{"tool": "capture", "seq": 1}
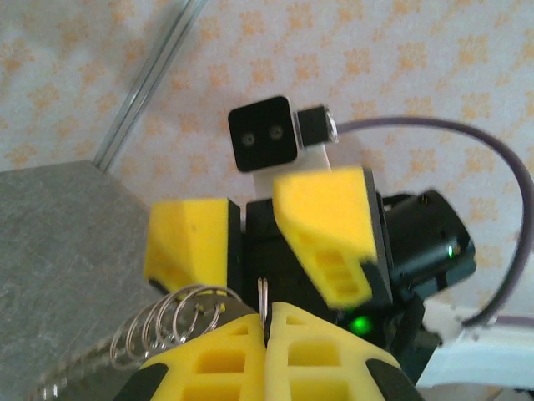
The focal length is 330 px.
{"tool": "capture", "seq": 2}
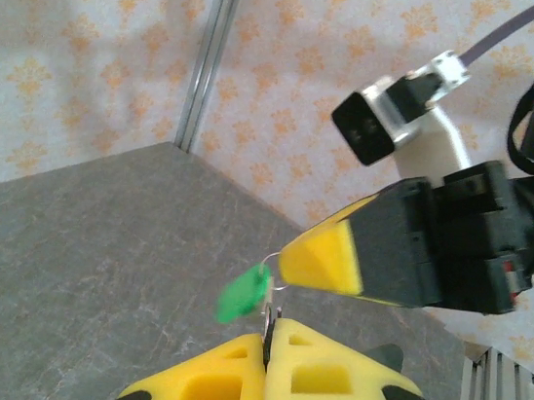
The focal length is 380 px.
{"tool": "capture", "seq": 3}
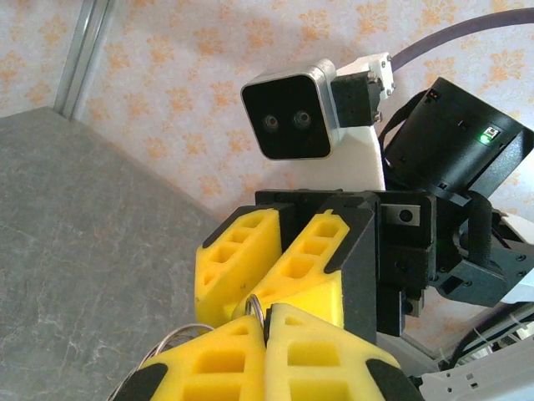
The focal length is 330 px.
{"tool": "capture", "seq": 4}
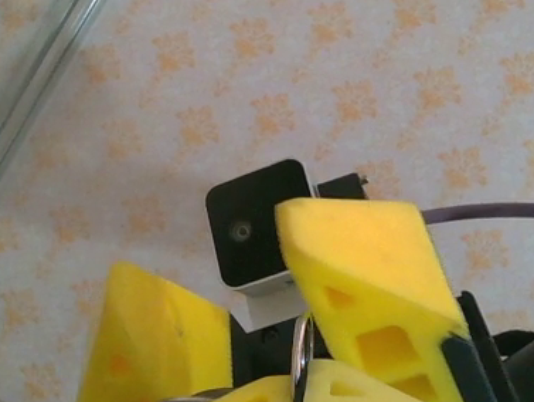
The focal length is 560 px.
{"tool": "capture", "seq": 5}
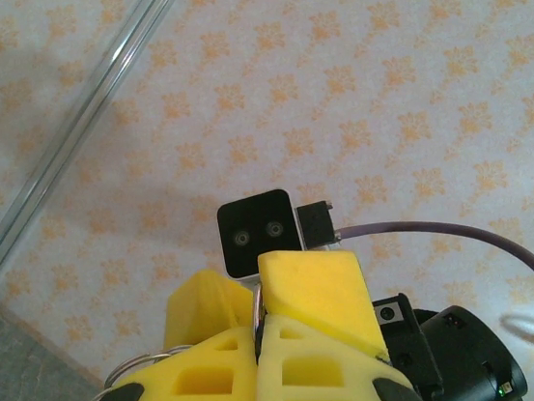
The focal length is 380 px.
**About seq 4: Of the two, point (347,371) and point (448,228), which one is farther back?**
point (448,228)

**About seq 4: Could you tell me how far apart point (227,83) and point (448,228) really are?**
31.2 centimeters

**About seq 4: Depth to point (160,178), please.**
69.2 centimeters

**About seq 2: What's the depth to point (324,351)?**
7.7 centimeters

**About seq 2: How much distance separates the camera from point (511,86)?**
55.3 centimeters

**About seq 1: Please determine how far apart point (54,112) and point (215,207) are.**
58.3 centimeters

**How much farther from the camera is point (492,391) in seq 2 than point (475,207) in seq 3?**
37.2 centimeters

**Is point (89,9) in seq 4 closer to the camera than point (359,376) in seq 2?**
no

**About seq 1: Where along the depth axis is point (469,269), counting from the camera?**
23.4 centimeters

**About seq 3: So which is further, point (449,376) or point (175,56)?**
point (175,56)

